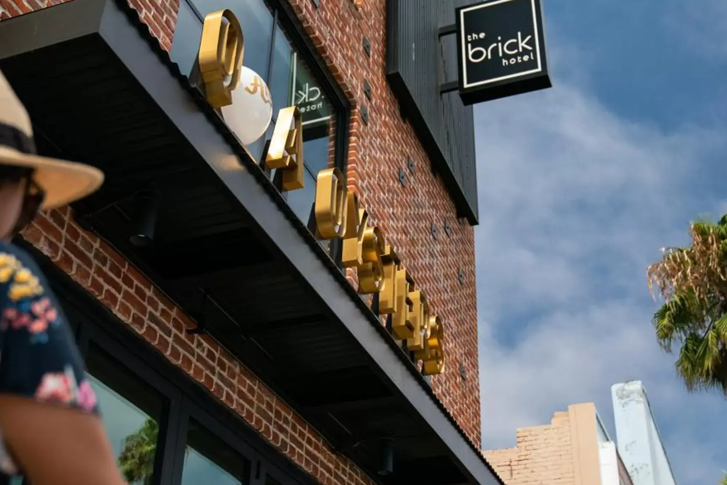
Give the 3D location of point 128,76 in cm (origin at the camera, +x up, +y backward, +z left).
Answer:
(71, -414, 101)

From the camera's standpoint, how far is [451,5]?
14.1 metres

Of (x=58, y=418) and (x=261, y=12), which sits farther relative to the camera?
(x=261, y=12)

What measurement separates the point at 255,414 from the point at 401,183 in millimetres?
4847

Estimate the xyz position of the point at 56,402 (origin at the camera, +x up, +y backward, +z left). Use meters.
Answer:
(-0.20, -1.24, 0.39)

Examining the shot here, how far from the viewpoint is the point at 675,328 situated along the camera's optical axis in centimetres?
1980

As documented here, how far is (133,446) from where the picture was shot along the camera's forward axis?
5.28 meters

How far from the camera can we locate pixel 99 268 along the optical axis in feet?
17.1

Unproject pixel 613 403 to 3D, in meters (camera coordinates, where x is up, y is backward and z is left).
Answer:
(-5.18, -31.05, -8.07)

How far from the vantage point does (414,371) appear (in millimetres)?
7020

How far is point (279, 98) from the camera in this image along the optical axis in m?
8.56

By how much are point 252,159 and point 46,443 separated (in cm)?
379

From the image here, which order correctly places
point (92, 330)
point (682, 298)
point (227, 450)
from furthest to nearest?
point (682, 298)
point (227, 450)
point (92, 330)

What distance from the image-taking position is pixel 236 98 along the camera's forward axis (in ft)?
21.7

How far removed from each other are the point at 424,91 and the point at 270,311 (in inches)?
260

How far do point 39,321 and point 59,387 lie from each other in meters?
0.10

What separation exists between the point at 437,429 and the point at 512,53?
6.78 m

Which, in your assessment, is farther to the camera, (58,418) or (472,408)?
(472,408)

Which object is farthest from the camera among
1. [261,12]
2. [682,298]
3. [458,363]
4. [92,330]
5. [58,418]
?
[682,298]

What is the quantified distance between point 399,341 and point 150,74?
4.91 metres

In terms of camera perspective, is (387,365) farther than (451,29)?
No

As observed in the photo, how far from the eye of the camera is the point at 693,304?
19.6m

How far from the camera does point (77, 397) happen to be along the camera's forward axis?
50.0 inches
